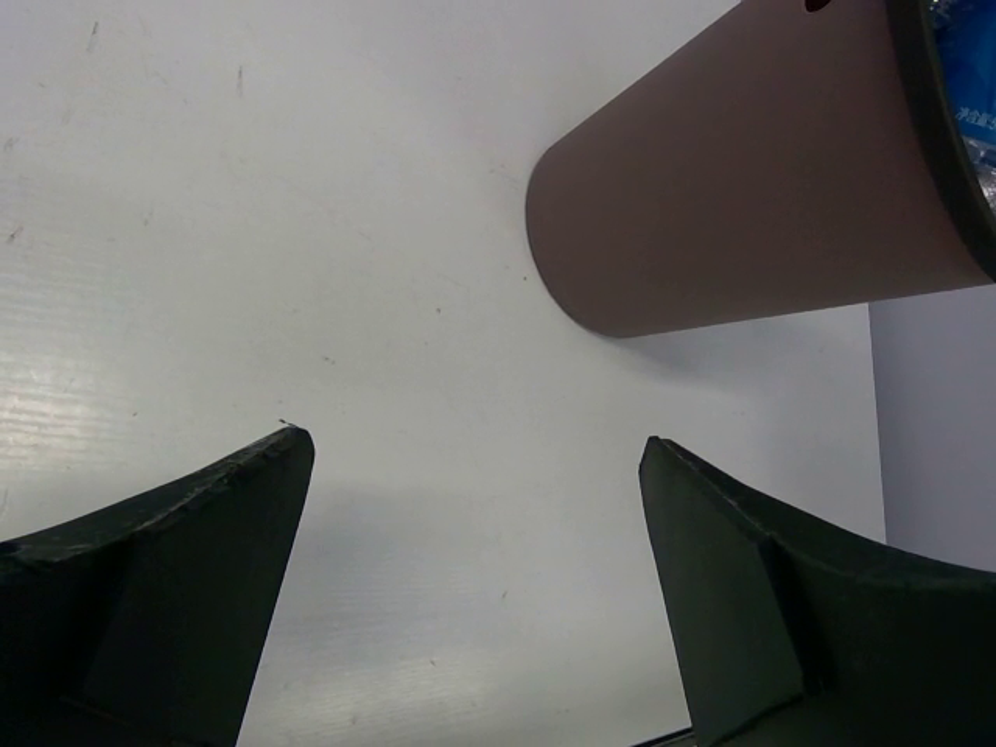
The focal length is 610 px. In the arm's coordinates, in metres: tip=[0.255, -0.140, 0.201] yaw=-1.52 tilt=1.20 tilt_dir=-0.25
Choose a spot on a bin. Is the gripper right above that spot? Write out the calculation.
Bin: at (747, 203)
Spot straight below the gripper: (249, 475)
Error right in the image ≈ 0.157 m
Error up in the image ≈ 0.123 m
Image right, in the arm's axes = (cos(yaw), sin(yaw)) = (cos(-1.52), sin(-1.52)) = (0.051, -0.999)
Image up, in the arm's axes = (-sin(yaw), cos(yaw)) = (0.999, 0.051)
Move = error right × image right + error up × image up = 0.157 × (0.051, -0.999) + 0.123 × (0.999, 0.051) = (0.131, -0.151) m
New position = tip + move = (0.255, -0.140) + (0.131, -0.151) = (0.386, -0.291) m
Length of the move = √(0.131² + (-0.151)²) = 0.200 m
Lined up (within 0.02 m)? 0.200 ≥ 0.02, so no
